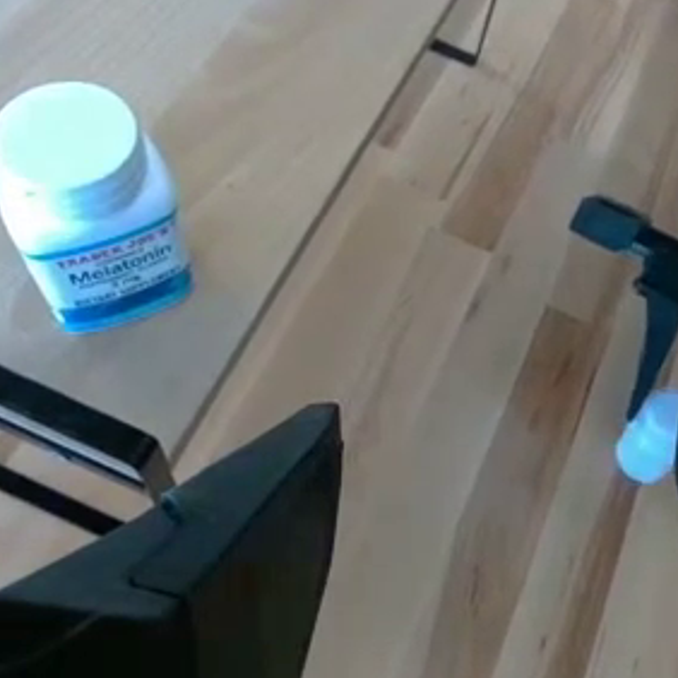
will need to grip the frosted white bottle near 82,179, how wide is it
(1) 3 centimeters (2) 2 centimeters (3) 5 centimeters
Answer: 3
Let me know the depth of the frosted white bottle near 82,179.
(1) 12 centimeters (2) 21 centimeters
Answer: 2
